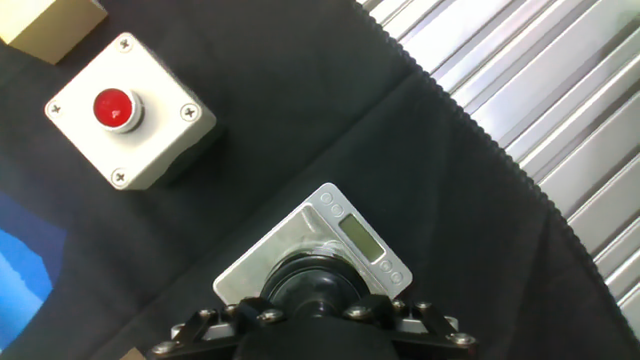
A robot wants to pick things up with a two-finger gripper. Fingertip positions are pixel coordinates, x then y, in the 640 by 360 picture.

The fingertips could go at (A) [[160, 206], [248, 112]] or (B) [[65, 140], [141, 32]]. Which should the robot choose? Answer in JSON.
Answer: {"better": "B", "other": "slips"}

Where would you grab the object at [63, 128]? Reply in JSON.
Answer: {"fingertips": [[85, 162], [183, 69]]}

